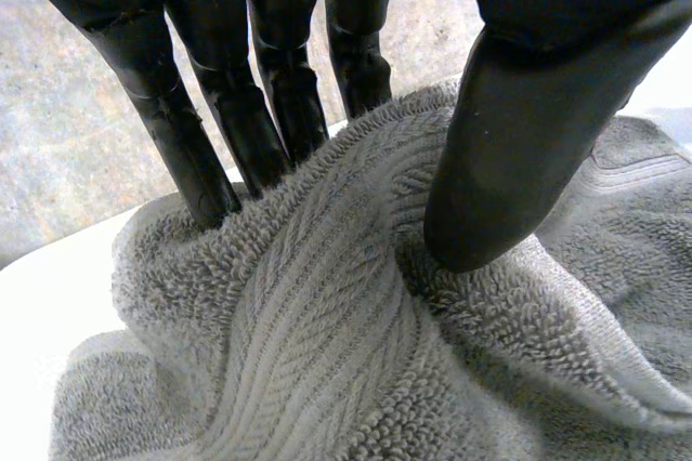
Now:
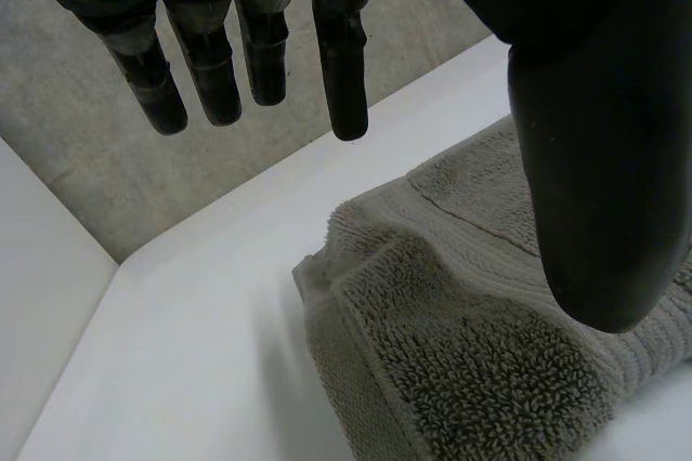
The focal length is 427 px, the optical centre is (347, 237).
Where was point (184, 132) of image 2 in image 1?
[84, 151]
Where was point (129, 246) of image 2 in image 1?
[10, 253]
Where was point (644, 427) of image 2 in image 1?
out of view
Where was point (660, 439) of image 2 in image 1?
out of view
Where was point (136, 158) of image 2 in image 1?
[27, 169]
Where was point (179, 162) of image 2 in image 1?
[74, 179]
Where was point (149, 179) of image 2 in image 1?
[40, 191]
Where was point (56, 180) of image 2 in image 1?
out of view
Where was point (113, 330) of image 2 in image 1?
out of view
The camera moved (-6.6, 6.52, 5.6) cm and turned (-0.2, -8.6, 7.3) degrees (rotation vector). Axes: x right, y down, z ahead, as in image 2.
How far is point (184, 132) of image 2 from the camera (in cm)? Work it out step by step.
Match in image 1: (84, 151)
Lens distortion: small
Corrected for the turn = (84, 151) rotated by (0.2, 8.6, -7.3) degrees = (157, 184)
Parallax in y = 184 - 132 = 52 px
Pixels from centre = 184 - 237 = -53 px
Depth = (focal length * move down - pixels from centre * move ahead) / parallax = (427 * 6.52 - (-53) * 5.6) / 52 = (2784.04 - (-296.8)) / 52 = 3080.84 / 52 = 59.2 cm
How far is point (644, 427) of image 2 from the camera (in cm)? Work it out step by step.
Match in image 1: out of view, so can't triangulate
Estimated depth ~ 12.2 cm
